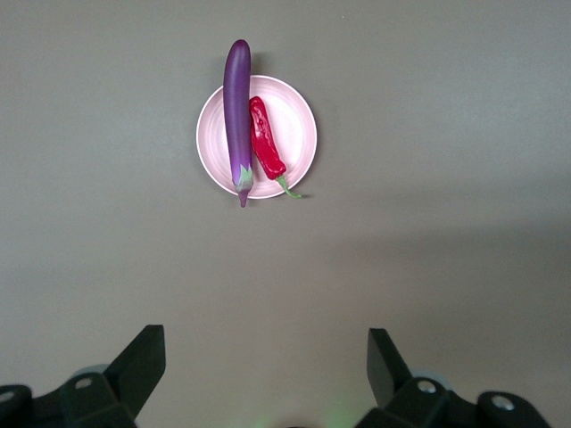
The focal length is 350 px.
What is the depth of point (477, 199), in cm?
59.6
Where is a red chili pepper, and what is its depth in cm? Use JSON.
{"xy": [262, 138], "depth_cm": 55.2}
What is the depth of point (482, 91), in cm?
56.7
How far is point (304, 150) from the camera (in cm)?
58.1
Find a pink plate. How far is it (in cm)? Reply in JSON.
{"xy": [292, 120], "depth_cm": 57.6}
